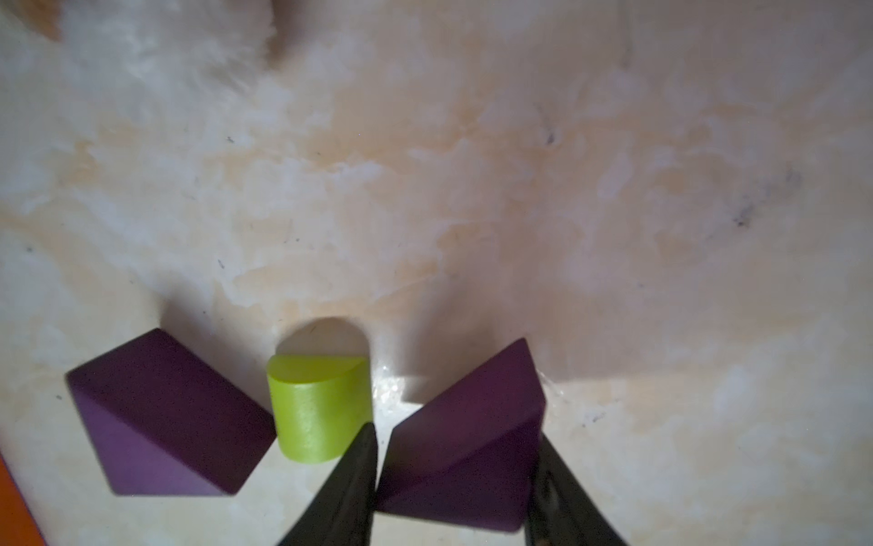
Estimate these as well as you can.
Q: The lime-green stub located at (319, 387) — how wide is it in reality? Reply in plain English.
A: Close to 33 millimeters.
Q: If I drew a straight line from the outer purple triangle located at (465, 446) to the lime-green stub located at (319, 387), how long would it be? Reply in plain English.
A: Close to 49 millimeters.
Q: please estimate depth for the outer purple triangle located at (465, 446)
Reply in plain English.
A: Around 82 millimeters.
